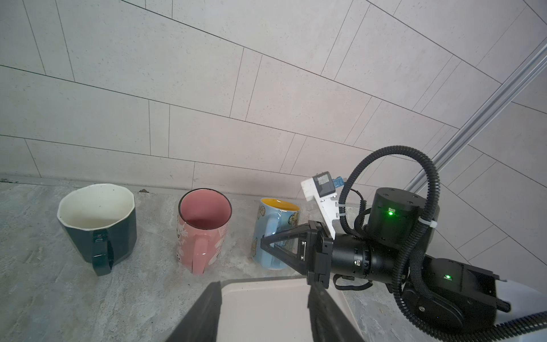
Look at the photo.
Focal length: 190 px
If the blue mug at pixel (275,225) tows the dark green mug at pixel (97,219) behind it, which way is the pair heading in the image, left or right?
right
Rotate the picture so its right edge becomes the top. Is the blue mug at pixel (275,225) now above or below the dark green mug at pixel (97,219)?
above
